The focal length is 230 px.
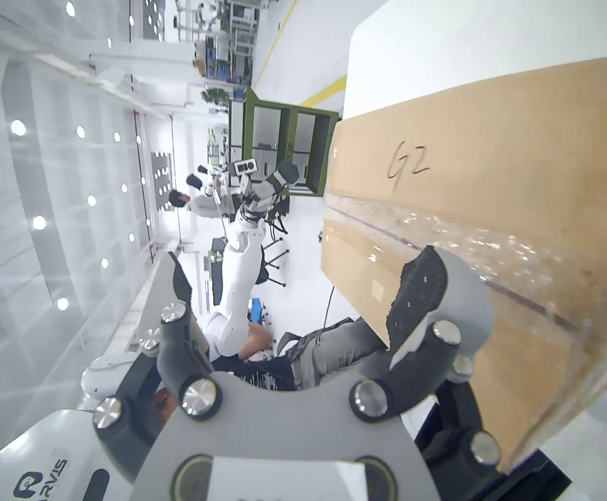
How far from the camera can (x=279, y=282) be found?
356.1 cm

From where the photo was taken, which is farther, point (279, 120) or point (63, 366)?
point (63, 366)

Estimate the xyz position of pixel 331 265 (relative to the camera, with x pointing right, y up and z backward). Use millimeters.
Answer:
(53, -36, -362)

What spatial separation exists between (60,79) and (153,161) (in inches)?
97.09

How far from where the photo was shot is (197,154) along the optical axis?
6026 millimetres

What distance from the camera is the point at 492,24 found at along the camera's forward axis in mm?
241

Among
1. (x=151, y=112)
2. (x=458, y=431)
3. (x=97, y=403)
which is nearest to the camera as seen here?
(x=458, y=431)

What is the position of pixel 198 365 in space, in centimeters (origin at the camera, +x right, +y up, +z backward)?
(-3.0, -3.7, -6.8)

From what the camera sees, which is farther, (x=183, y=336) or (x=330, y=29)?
(x=330, y=29)

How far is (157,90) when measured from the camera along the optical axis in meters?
5.65

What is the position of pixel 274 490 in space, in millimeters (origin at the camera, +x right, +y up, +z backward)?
(-4, -49, -41)

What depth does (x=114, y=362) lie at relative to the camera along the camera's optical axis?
0.46m

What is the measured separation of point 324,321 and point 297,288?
31.18 inches

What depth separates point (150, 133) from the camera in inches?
229.29

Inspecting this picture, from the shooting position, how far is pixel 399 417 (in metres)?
0.05

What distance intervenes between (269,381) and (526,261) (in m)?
1.06

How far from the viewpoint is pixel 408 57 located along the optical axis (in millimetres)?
383

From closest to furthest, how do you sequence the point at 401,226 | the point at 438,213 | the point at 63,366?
1. the point at 438,213
2. the point at 401,226
3. the point at 63,366

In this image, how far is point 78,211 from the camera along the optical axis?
4.11 metres

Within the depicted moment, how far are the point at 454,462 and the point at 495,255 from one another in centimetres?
11.8

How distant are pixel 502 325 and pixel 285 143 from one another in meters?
1.87

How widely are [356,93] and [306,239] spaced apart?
2.17 m

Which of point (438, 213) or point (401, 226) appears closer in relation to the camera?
point (438, 213)
